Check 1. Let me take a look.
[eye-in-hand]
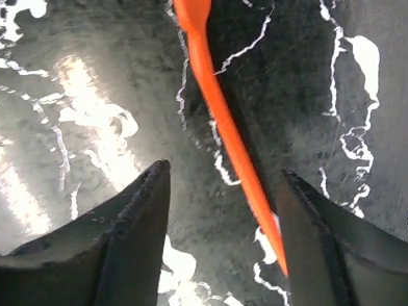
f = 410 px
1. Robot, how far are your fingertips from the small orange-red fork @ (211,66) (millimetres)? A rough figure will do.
40
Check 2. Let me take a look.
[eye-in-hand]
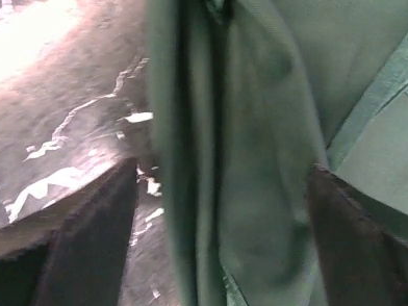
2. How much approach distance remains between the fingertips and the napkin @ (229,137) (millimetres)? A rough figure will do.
27
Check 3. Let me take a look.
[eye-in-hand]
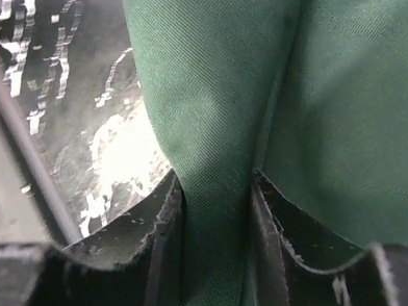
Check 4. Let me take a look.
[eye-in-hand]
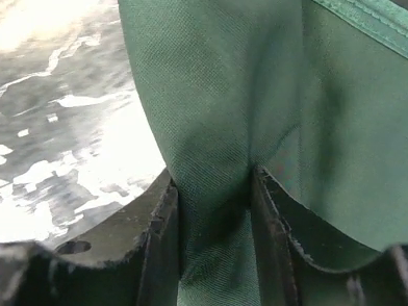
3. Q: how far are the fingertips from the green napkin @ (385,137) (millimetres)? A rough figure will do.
64
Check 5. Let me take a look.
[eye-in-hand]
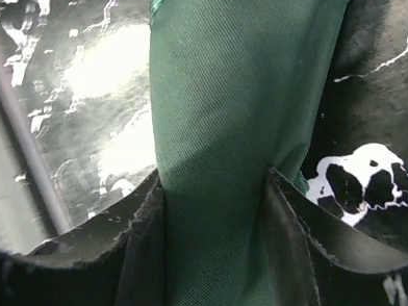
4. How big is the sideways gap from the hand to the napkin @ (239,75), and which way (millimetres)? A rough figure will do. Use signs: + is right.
6
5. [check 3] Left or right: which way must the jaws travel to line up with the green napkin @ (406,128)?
right
